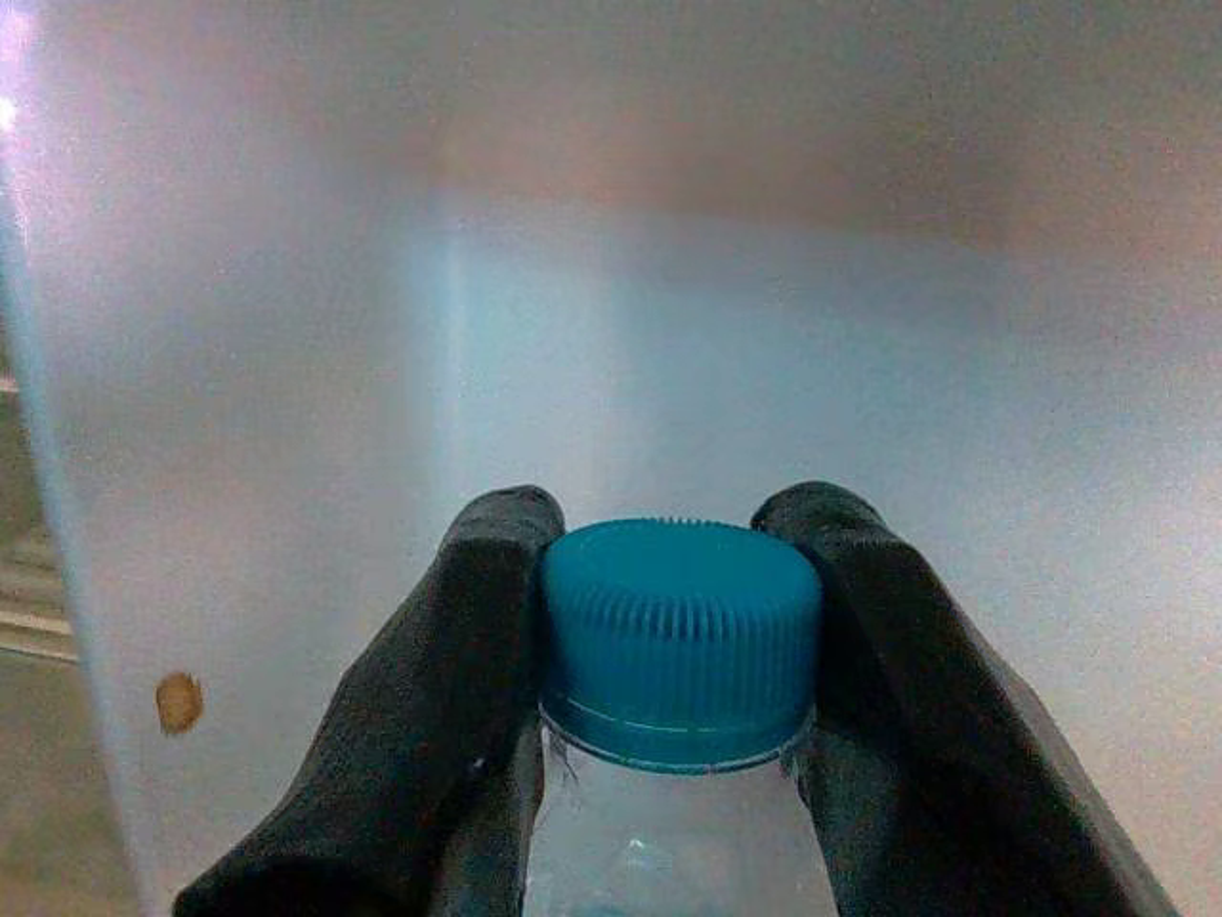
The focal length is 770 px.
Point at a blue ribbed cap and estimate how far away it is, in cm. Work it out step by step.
Location: (684, 621)
Opposite edges: (550, 646), (816, 646)
Apparent size = 816 - 550 = 266 px
Actual size ~ 2.5 cm
Distance = focal length * actual size / apparent size = 770 * 2.5 / 266 = 7.2 cm
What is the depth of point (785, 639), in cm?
7.0
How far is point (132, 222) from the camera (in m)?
0.117
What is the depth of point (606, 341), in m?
0.159
